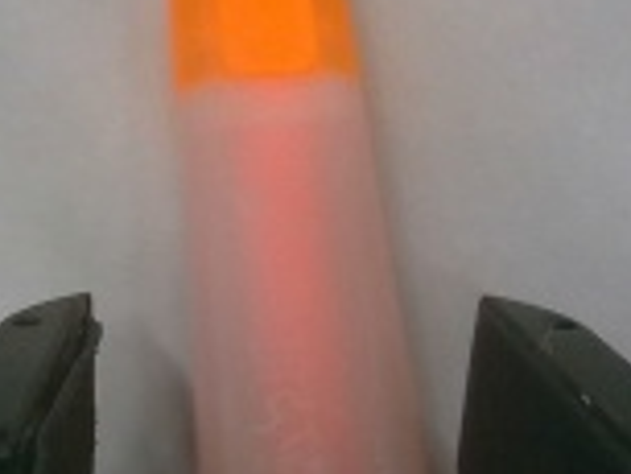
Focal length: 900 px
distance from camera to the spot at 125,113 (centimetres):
13.6
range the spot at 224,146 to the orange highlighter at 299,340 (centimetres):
2.8
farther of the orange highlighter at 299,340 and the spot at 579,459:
orange highlighter at 299,340
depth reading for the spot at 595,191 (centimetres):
13.6
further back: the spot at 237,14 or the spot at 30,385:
spot at 237,14
